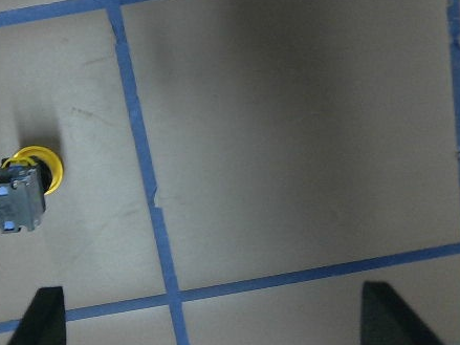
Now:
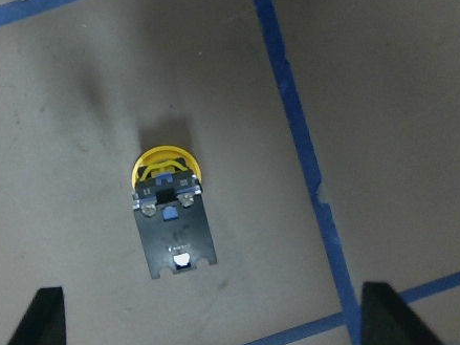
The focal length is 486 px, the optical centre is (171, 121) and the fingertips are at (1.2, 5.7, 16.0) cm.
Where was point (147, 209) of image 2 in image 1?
out of view
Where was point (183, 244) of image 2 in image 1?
[10, 214]
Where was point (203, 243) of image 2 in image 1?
[24, 216]
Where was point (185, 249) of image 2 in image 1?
[11, 217]
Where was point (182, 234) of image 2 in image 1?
[10, 207]
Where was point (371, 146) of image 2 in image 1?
[198, 169]
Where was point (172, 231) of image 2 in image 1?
[3, 204]
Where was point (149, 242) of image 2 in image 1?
out of view
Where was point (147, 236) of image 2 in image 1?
out of view
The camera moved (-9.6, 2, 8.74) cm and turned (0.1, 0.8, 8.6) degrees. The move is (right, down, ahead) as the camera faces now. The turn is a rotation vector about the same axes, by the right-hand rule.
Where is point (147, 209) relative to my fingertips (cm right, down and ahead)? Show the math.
Same point in image 1: out of view, so can't triangulate
Depth ≈ 20.3 cm
Right of the camera = (x - centre x) × depth / focal length = (147 - 171) × 20.3 / 486 = -1.0 cm
Down from the camera = (y - centre y) × depth / focal length = (209 - 121) × 20.3 / 486 = 3.7 cm
Offset = (right, down, depth) - fingertips = (-1.0, 3.7, 20.3) - (1.2, 5.7, 16.0) = (-2.2, -2.0, 4.3) cm
Between the fingers? no
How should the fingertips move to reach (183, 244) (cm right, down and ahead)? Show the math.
Same point in image 1: (10, 214)
Lens distortion: small
With the camera's turn undone = (10, 214) rotated by (-0.1, -0.8, -8.6) degrees = (18, 239)
Parallax in x = 18 - 183 = -165 px
Pixels from centre = 18 - 171 = -153 px
Depth = (focal length × move right - pixels from centre × move ahead) / parallax = (486 × (-9.6) - (-153) × 8.74) / (-165) = (-4665.6 - (-1337.22)) / (-165) = -3328.38 / (-165) = 20.2 cm
Right of the camera = (x - centre x) × depth / focal length = (183 - 171) × 20.2 / 486 = 0.5 cm
Down from the camera = (y - centre y) × depth / focal length = (244 - 121) × 20.2 / 486 = 5.1 cm
Offset = (right, down, depth) - fingertips = (0.5, 5.1, 20.2) - (1.2, 5.7, 16.0) = (-0.7, -0.6, 4.2) cm
Between the fingers? no
